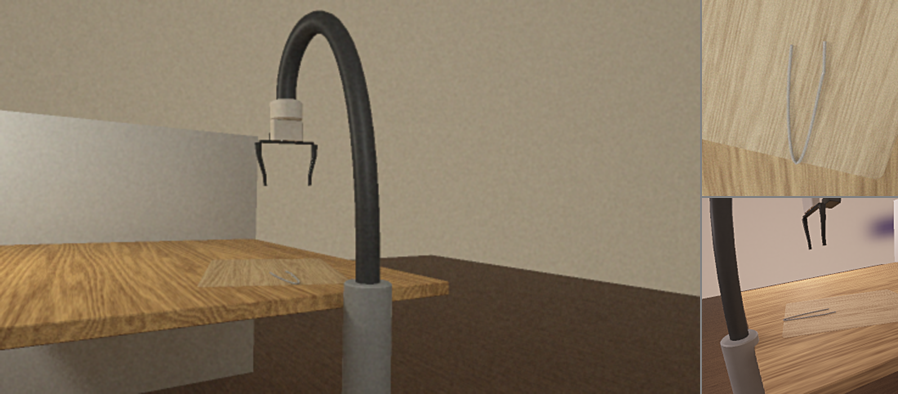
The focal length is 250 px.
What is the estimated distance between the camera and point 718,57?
1.046 feet

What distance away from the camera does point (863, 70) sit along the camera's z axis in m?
0.309

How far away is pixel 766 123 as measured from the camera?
339 millimetres

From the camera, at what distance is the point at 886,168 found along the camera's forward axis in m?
0.346

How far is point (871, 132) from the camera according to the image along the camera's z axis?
1.090 ft

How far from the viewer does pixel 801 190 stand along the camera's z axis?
0.364 meters

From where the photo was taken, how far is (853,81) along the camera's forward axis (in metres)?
0.315
